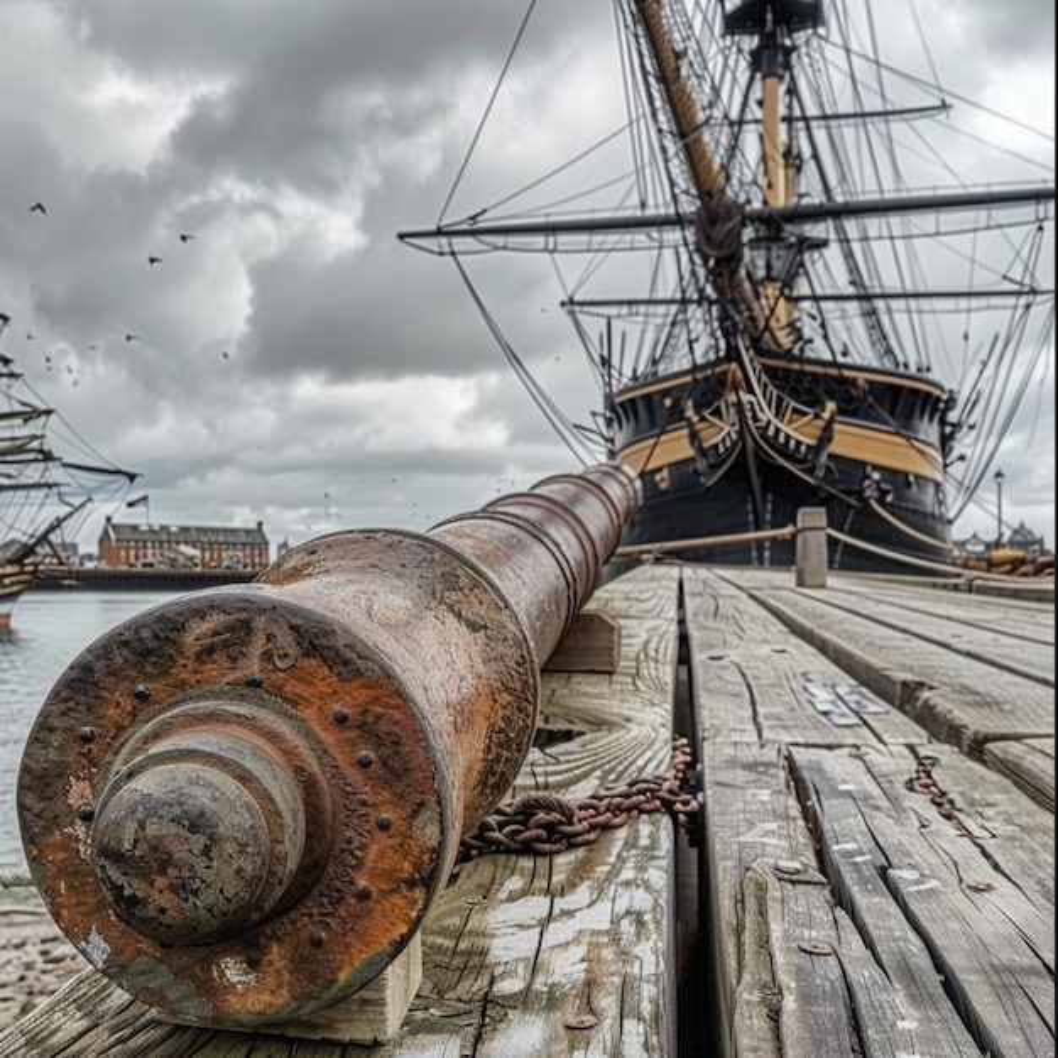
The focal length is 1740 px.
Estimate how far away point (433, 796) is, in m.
1.927
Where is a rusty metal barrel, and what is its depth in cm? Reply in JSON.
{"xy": [303, 752], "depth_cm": 191.5}
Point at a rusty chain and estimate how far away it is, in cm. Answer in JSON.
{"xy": [587, 813], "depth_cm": 262.3}
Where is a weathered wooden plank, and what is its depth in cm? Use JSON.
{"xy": [741, 844], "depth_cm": 256.0}
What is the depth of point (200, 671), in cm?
195.3
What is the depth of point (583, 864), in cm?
248.3
